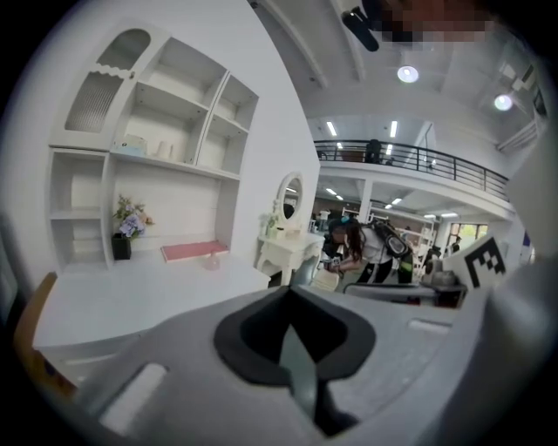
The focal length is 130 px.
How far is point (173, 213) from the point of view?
0.74 m

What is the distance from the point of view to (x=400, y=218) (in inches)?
156.85

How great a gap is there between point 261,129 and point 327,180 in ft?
12.57

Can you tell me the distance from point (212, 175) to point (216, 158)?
208 millimetres

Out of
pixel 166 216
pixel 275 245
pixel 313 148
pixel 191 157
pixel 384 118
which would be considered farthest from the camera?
pixel 384 118

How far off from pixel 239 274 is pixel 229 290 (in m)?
0.14

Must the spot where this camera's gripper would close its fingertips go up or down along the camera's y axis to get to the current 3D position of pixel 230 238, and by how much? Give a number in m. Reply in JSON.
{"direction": "down", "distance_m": 0.062}

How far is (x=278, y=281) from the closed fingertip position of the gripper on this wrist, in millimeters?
2072

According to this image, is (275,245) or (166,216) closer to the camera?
(166,216)

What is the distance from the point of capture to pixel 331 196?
487.2cm

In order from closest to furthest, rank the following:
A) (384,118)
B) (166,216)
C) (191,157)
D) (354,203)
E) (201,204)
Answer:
1. (191,157)
2. (166,216)
3. (201,204)
4. (384,118)
5. (354,203)

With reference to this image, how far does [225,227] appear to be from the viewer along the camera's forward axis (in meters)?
0.93

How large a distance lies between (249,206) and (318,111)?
3977 millimetres

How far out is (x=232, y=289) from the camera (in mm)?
534

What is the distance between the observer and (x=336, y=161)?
3811mm

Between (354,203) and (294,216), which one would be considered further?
(354,203)

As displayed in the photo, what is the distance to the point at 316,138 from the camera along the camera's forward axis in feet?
13.38

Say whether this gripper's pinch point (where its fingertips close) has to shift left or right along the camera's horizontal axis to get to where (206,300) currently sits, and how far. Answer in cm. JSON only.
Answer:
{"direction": "left", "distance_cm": 30.4}

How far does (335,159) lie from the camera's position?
3.90 metres

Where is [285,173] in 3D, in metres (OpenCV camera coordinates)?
(0.039, -0.631, 1.659)

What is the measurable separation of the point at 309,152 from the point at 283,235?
57.95 inches

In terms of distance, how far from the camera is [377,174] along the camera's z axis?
10.710 feet

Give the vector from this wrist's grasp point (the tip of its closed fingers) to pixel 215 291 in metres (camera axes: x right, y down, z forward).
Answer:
(-0.295, 0.246, 0.382)

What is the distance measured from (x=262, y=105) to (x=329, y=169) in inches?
136.87

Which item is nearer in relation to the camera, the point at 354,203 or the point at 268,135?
the point at 268,135

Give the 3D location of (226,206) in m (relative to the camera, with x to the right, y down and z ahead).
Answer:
(-0.414, -0.117, 0.920)

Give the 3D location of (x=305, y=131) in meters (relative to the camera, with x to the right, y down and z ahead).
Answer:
(0.364, -1.439, 1.822)
